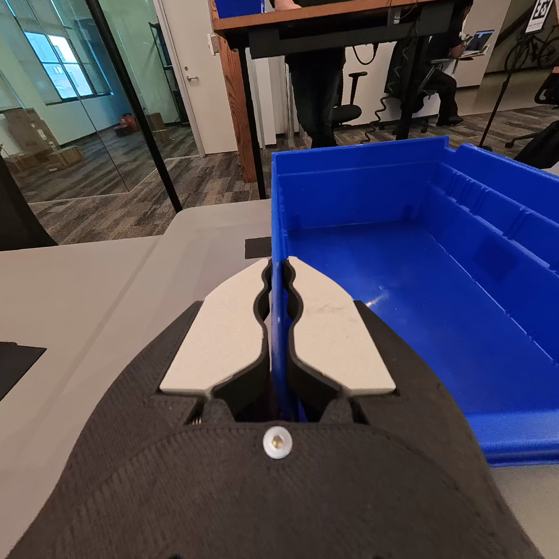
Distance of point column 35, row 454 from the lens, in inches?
6.5 inches
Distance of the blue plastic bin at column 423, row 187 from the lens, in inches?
11.9 inches
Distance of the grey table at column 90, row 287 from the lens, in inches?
14.6 inches
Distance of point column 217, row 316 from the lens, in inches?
3.4 inches
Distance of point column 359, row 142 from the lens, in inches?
131.4 inches
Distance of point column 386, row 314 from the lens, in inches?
8.5 inches
